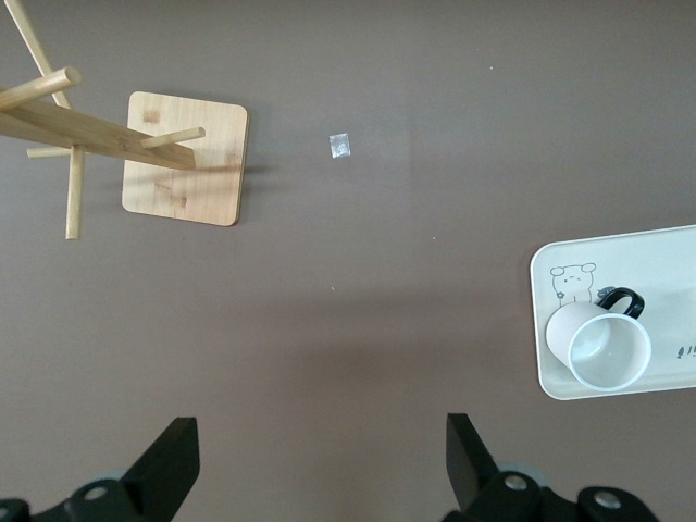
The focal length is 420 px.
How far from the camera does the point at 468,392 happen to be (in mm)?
587

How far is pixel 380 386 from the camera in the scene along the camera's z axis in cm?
59.4

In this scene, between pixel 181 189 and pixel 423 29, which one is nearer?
pixel 423 29

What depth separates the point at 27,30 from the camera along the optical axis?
0.318 m

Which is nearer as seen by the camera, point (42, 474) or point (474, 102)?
point (474, 102)

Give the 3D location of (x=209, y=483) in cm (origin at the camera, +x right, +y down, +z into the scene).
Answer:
(-21.4, 32.7, 62.9)

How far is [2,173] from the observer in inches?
23.10

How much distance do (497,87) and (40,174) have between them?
2.069 feet

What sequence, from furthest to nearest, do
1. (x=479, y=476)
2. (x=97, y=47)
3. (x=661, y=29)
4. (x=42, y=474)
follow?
1. (x=42, y=474)
2. (x=97, y=47)
3. (x=661, y=29)
4. (x=479, y=476)

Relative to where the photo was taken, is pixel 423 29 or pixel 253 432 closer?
pixel 423 29

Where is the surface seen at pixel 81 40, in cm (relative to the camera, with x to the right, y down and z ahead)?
(-36.0, -29.9, 55.6)

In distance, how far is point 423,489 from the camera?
0.611m

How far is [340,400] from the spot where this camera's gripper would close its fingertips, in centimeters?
45.5

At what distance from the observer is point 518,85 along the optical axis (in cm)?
53.1

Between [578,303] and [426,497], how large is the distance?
35.0 cm

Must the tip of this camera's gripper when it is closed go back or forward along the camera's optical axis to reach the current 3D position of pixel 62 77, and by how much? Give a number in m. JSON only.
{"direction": "forward", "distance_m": 0.069}

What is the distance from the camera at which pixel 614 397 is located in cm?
57.6

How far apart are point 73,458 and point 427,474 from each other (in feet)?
1.755

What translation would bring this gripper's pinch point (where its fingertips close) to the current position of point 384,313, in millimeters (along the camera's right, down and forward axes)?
(56, 4, 415)

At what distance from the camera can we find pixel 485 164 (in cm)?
54.6

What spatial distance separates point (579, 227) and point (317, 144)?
14.24 inches

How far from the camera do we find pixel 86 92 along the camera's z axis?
0.564 m

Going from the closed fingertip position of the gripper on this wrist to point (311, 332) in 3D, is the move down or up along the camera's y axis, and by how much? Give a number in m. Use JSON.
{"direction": "down", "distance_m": 0.031}

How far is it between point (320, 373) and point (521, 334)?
283mm

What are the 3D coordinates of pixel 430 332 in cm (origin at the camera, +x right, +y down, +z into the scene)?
(10.8, 9.1, 57.9)

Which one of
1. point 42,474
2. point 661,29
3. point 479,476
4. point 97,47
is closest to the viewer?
point 479,476

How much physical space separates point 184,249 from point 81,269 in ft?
0.516
